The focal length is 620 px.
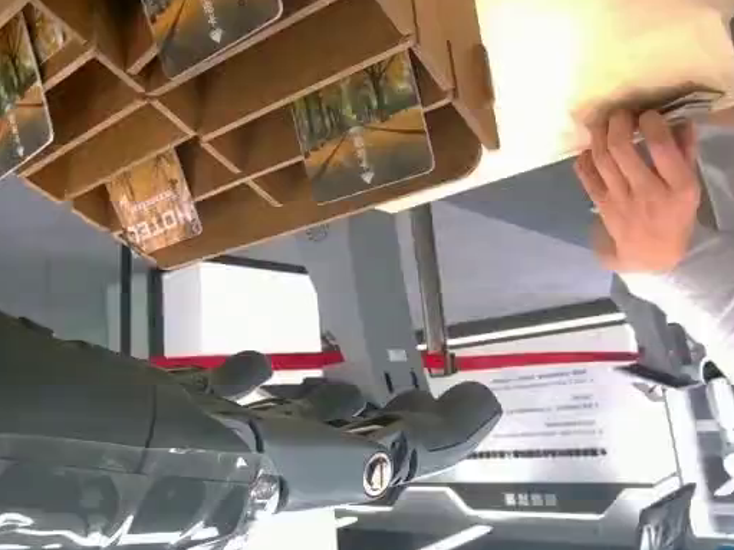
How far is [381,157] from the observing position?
23.1 cm

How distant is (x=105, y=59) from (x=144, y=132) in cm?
5.1

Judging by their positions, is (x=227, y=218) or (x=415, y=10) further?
(x=227, y=218)

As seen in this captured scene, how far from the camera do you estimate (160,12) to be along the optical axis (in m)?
0.204

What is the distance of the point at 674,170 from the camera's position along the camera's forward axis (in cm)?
52.3

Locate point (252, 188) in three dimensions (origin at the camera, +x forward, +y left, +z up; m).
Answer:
(0.302, 0.056, 0.042)

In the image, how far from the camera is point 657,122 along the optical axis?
1.698 feet

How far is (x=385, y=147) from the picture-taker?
0.753 feet

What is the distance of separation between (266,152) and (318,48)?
57 mm

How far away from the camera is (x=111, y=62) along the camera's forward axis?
0.225 m

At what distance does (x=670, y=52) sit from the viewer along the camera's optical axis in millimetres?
448

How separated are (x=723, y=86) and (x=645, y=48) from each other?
0.125 m

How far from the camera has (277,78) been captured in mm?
230

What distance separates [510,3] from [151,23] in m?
0.238

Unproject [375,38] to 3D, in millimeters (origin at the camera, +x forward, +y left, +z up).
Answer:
(206, -3, 80)

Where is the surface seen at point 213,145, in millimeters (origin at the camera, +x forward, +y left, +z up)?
(257, 65, 54)

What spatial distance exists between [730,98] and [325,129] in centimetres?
44.5

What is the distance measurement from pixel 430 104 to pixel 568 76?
29.8 centimetres

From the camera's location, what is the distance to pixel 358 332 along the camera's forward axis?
156.8 cm

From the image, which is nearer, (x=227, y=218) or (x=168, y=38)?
(x=168, y=38)
